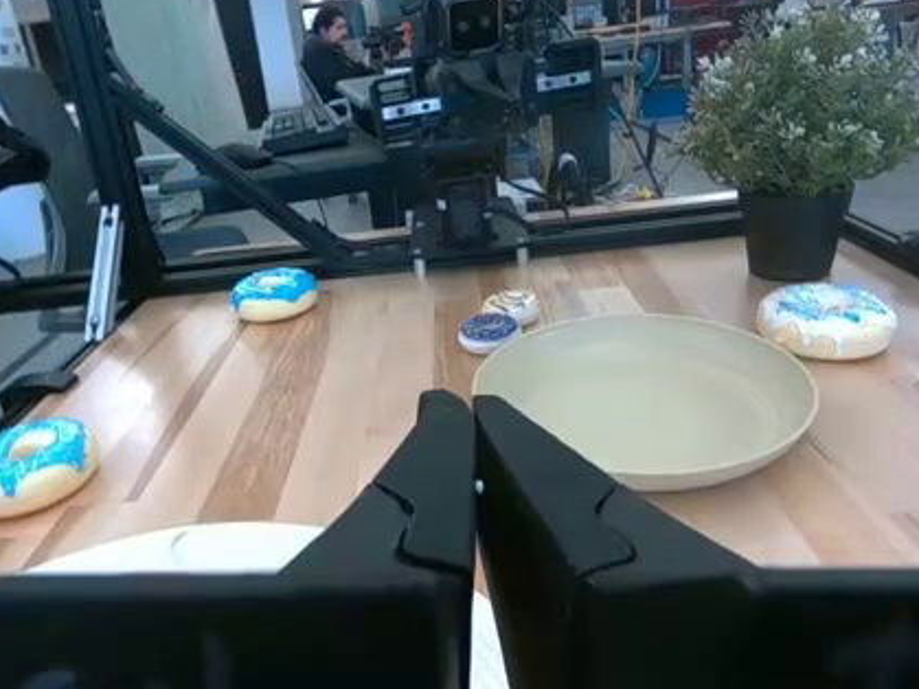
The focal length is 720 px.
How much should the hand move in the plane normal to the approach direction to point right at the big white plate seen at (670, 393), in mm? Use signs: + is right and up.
161, -159

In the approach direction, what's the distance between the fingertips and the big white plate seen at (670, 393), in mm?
308

